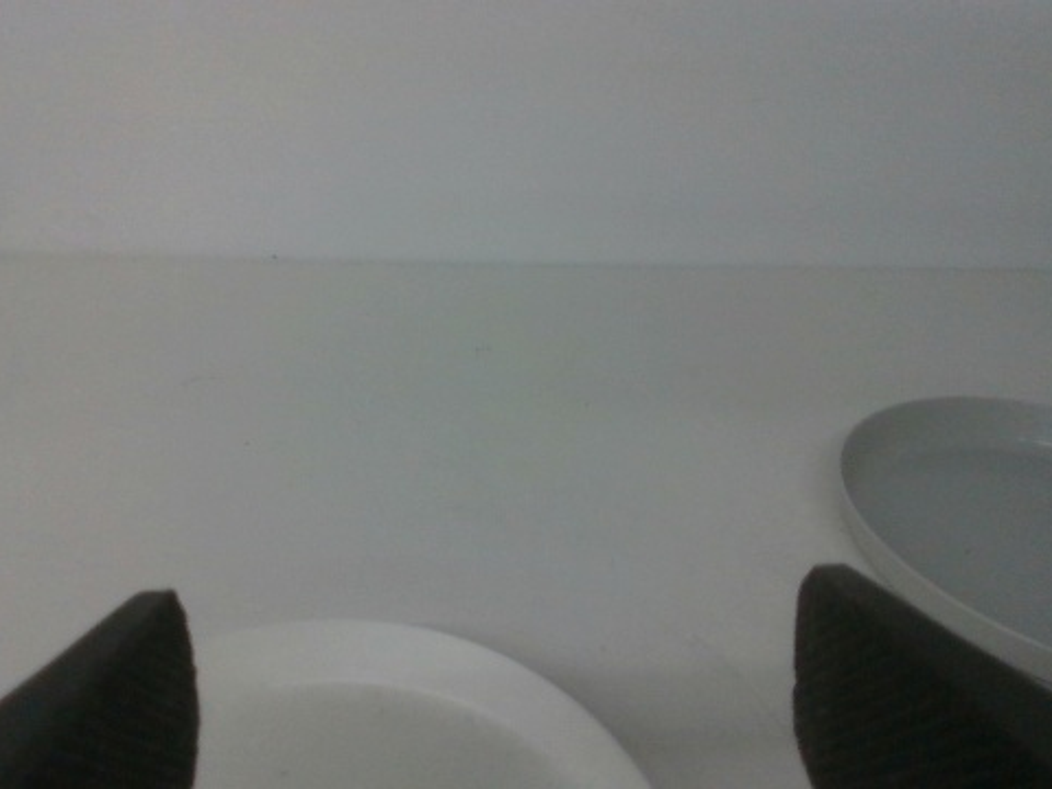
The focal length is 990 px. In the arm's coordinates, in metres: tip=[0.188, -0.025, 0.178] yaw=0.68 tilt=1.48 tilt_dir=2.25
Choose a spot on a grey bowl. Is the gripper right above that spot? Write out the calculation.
Grey bowl: pixel (1031, 527)
Going straight down, the gripper lands: below the picture
Offset right in the picture ≈ 0.236 m
Offset up in the picture ≈ 0.245 m
Picture right, in the arm's axes = (cos(yaw), sin(yaw)) = (cos(0.68), sin(0.68)) = (0.778, 0.629)
Picture up, in the arm's axes = (-sin(yaw), cos(yaw)) = (-0.629, 0.778)
Move = offset right × picture right + offset up × picture up = 0.236 × (0.778, 0.629) + 0.245 × (-0.629, 0.778) = (0.030, 0.339) m
Goal = tip + move = (0.188, -0.025) + (0.030, 0.339) = (0.218, 0.314) m
Distance to move = √(0.030² + 0.339²) = 0.340 m
Lined up (within 0.02 m)? 0.340 ≥ 0.02, so no
